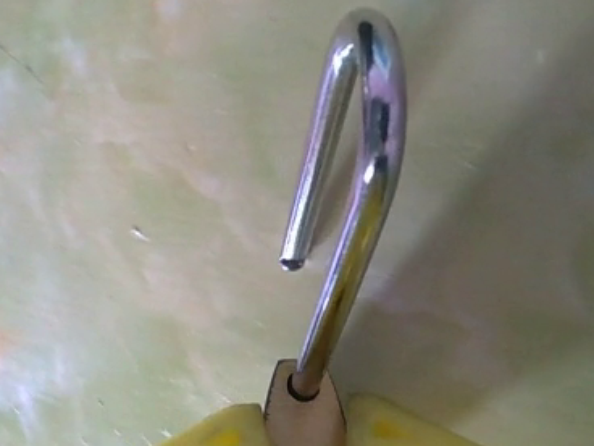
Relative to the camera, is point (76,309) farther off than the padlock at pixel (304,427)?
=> yep
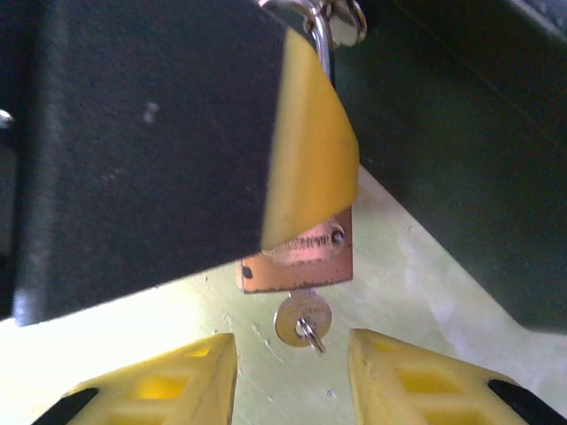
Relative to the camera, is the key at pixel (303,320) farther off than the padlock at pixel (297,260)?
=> yep
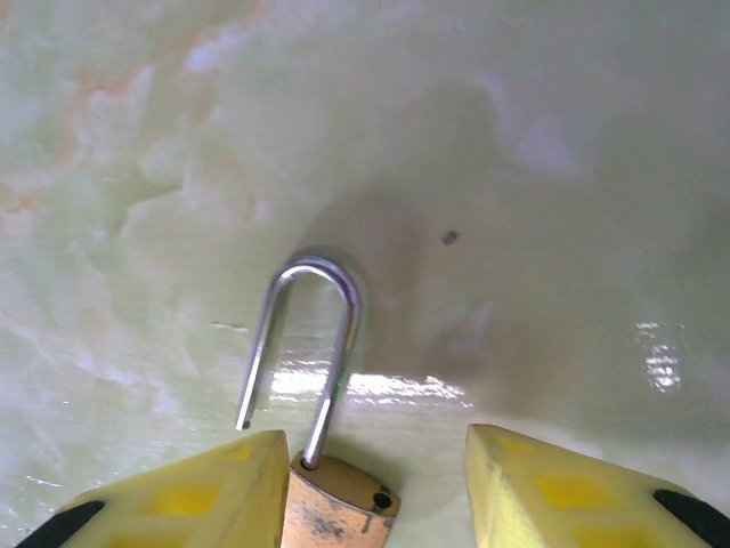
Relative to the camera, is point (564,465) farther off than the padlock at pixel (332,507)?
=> nope
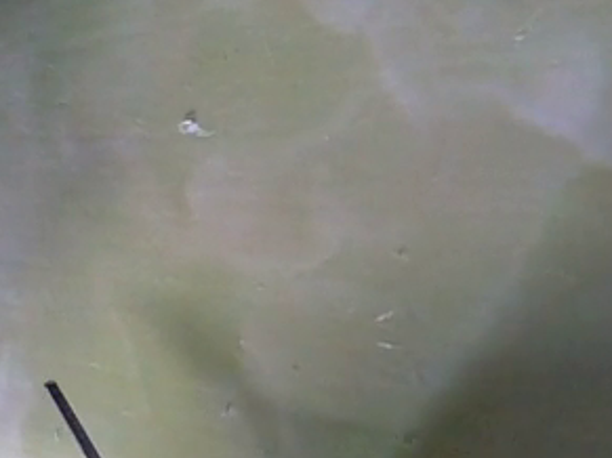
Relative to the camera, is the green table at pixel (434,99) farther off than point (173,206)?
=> nope
